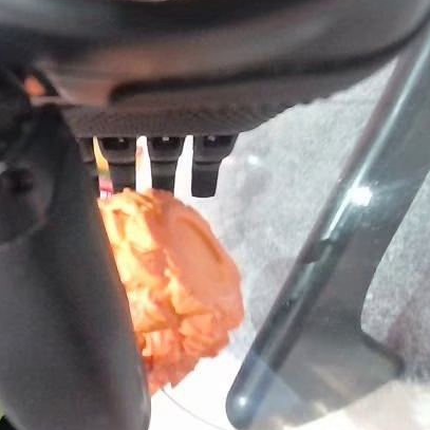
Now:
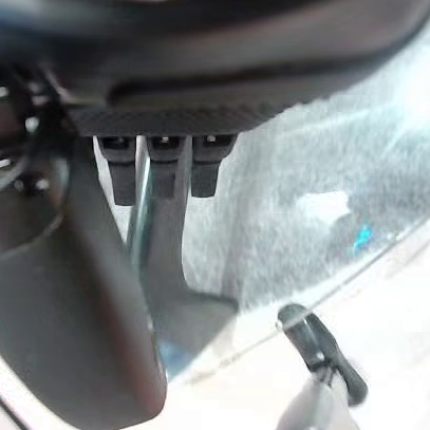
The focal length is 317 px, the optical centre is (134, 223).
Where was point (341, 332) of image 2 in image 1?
out of view
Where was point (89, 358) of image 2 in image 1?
on the gripper
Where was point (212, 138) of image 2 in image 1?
on the gripper
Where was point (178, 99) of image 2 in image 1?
on the gripper
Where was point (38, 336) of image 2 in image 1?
on the gripper
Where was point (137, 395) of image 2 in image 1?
on the gripper
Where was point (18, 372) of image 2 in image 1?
on the gripper
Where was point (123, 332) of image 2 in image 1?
on the gripper
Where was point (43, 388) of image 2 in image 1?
on the gripper
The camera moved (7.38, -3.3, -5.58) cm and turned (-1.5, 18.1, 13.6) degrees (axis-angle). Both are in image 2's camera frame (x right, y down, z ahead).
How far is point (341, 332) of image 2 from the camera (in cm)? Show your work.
Match in image 1: out of view, so can't triangulate
Depth by eye ≈ 56.3 cm
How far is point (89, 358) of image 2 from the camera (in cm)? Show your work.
Match in image 1: it moves with the camera, so can't triangulate
Depth by eye ≈ 6.8 cm
